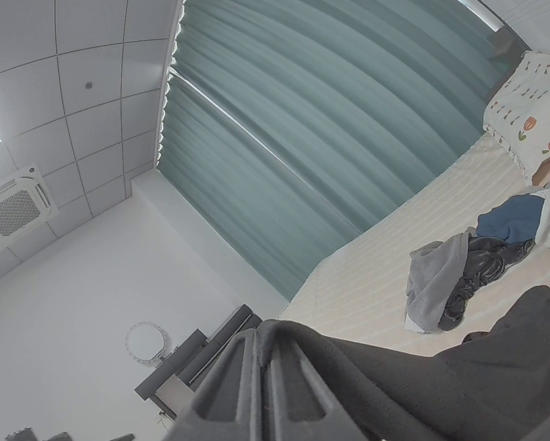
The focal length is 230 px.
Question: Pick the nearer of the surface at 359,64 and the surface at 85,268.
Answer: The surface at 359,64

Question: Pick the nearer of the surface at 79,344 and the surface at 113,72.
Answer: The surface at 113,72

Question: Pick the nearer of the surface at 243,170 and the surface at 351,72.
Answer: The surface at 351,72

Question: Looking at this photo, what's the depth of the surface at 176,132 (m)?
Answer: 2.62 m

